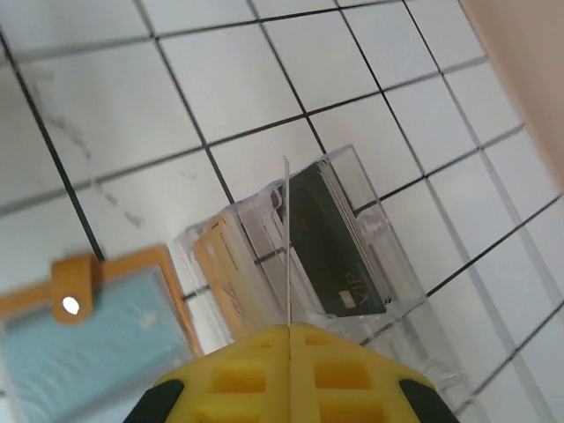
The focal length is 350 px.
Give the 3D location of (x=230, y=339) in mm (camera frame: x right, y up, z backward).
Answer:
(-36, -88, -247)

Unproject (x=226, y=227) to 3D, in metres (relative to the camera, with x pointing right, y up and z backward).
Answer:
(-0.033, -0.007, -0.208)

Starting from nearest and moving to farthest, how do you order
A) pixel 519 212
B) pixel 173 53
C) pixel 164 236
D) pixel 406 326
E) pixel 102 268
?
pixel 102 268 → pixel 164 236 → pixel 173 53 → pixel 406 326 → pixel 519 212

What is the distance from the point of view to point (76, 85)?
24.8 cm

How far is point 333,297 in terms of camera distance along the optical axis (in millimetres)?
211

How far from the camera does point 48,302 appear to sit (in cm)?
20.6

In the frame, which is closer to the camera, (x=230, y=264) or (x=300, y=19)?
(x=230, y=264)

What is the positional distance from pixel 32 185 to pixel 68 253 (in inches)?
1.97

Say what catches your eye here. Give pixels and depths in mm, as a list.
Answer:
- black card (338, 247): 196 mm

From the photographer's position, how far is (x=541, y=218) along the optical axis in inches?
16.20

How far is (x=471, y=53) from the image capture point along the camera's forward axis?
436 millimetres

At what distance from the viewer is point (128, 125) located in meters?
0.256

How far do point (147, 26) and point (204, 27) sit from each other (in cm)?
4.7

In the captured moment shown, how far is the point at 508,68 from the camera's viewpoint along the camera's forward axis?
17.61 inches

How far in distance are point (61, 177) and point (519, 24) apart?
53.0 centimetres

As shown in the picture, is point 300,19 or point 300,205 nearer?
point 300,205

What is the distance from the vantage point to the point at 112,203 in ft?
0.785

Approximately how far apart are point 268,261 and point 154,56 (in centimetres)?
18.6
